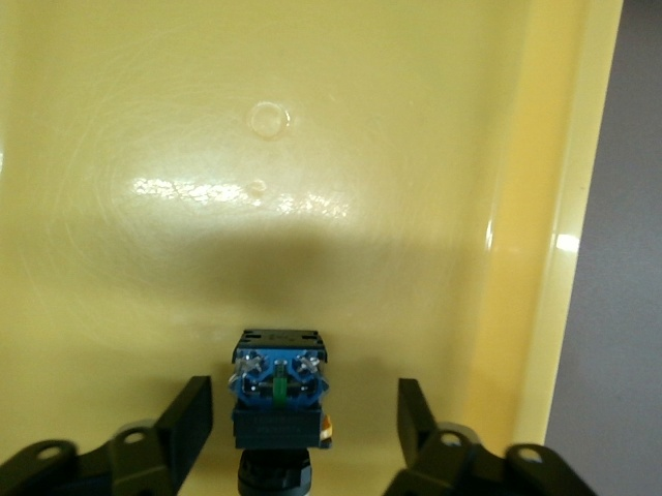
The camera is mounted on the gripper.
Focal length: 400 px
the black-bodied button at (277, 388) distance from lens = 148 mm.
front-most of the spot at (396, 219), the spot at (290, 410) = The spot at (290, 410).
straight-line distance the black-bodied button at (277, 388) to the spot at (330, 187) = 85 mm.
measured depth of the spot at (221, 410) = 173 mm.
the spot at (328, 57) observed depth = 173 mm.
